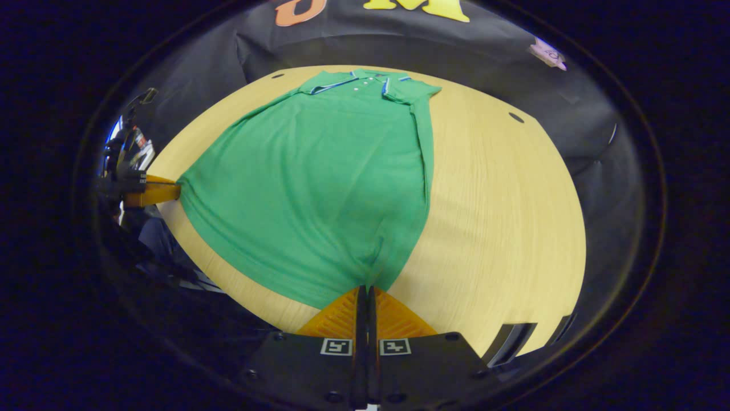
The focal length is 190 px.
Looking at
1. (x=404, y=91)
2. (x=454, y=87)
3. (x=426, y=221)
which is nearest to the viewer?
(x=426, y=221)

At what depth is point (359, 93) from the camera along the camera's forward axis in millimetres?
308

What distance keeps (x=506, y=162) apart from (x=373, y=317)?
11.51 inches

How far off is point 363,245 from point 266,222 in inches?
3.93

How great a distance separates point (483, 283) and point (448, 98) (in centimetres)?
43.2

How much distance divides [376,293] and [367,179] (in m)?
0.126

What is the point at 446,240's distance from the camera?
6.23 inches

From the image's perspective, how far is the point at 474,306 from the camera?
124 millimetres

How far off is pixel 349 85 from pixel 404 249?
1.362 ft

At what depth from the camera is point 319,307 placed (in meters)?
0.130

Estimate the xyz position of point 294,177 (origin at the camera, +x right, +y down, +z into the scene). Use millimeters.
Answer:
(-80, -41, 192)

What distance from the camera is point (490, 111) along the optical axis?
312mm

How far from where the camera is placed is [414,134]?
234mm

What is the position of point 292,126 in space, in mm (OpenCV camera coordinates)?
(-116, -151, 245)

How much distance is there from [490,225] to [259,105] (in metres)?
0.509

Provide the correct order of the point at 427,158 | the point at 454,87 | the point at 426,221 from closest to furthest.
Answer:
the point at 426,221 → the point at 427,158 → the point at 454,87

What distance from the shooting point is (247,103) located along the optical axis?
1.087 feet

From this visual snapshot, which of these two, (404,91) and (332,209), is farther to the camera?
(404,91)

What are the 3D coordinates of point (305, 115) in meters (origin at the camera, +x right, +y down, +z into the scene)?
(-0.104, -0.186, 0.263)

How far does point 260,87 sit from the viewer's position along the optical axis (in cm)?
39.8

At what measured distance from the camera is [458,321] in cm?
11.9

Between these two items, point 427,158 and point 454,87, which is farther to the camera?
point 454,87

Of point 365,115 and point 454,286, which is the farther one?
point 365,115
